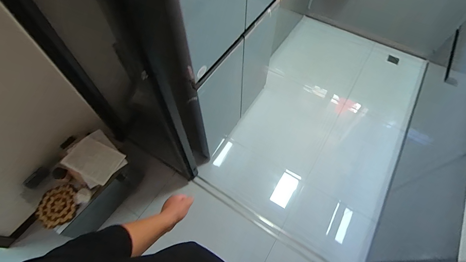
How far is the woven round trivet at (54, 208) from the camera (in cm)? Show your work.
Endpoints: (56, 186), (56, 226)
True size ≈ 21.8 cm
Size in pixels = 226 − 186 = 40 px
Focal length ≈ 240 px
Depth = focal length × true size ÷ size in pixels = 240 × 21.8 ÷ 40 = 130.8 cm
